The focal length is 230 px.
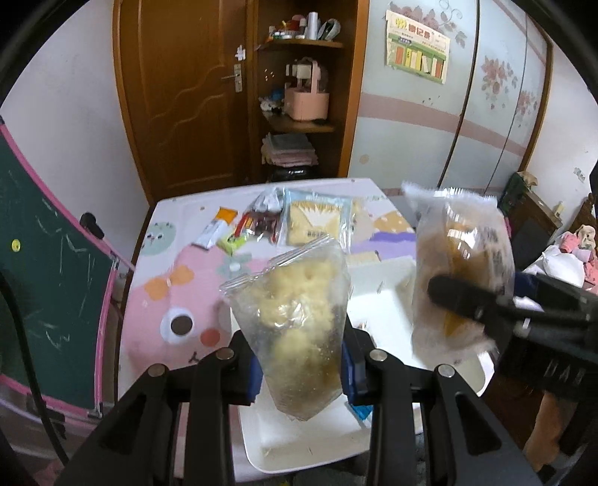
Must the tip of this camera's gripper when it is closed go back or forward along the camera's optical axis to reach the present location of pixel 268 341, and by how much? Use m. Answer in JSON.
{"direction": "back", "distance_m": 0.038}

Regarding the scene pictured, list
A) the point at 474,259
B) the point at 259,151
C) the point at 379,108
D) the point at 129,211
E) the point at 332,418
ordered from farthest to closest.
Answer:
the point at 259,151 > the point at 129,211 > the point at 379,108 > the point at 332,418 > the point at 474,259

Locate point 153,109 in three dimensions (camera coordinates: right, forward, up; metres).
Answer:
(-0.927, 1.045, 0.932)

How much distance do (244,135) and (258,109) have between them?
0.688 feet

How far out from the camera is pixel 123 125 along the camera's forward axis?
1.01 m

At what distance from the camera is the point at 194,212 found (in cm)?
54.2

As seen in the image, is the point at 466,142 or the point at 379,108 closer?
the point at 379,108

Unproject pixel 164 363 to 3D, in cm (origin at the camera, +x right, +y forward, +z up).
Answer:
(-21.1, 29.1, -17.4)

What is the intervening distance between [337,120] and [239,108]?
72.3 centimetres

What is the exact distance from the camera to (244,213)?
54.2 cm

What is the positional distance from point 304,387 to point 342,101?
3.443ft

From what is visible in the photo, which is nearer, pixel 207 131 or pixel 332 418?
pixel 332 418

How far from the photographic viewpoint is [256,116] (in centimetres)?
129.9

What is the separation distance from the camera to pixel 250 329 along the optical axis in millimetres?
94

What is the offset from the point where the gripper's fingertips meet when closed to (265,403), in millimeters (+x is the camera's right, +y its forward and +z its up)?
(-44, 137, -172)

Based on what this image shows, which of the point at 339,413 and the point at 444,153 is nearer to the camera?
the point at 339,413

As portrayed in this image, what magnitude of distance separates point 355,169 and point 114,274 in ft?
3.72

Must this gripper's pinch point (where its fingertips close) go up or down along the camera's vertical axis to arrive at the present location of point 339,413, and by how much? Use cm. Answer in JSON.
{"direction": "down", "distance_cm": 18.6}

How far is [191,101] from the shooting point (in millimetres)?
1107

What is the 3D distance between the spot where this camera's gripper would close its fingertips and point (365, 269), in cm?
23.6

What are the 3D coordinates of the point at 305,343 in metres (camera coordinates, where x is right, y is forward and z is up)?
(0.004, 0.093, -0.038)

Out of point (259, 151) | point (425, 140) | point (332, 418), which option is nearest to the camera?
point (332, 418)

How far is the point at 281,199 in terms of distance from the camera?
498 mm

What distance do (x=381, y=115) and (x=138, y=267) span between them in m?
1.10

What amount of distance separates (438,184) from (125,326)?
1.72 meters

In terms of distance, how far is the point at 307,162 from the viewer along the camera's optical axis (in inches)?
48.48

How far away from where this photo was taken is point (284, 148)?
1.25 metres
